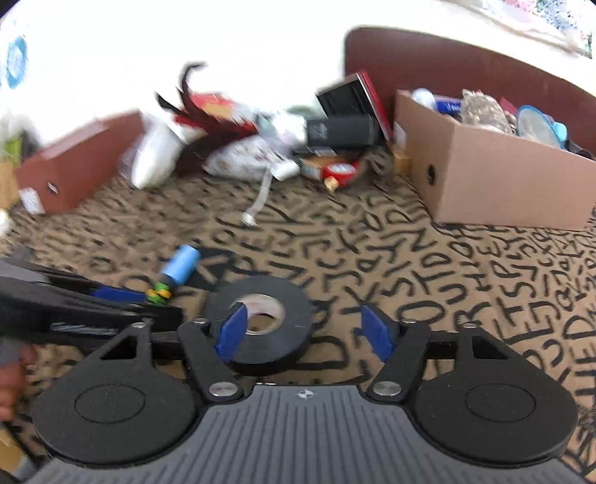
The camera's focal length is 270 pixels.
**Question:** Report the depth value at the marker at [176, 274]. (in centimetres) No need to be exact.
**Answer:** Close to 22 cm.

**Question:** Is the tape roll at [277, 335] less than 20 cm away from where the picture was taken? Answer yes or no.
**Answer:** Yes.

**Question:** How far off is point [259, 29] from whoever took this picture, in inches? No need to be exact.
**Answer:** It's roughly 17 in from the lens.

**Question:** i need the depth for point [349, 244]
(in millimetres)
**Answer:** Approximately 270 mm.

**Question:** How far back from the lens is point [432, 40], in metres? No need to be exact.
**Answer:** Close to 0.38 m.

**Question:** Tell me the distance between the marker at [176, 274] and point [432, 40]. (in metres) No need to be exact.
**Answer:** My estimate is 0.56 m.

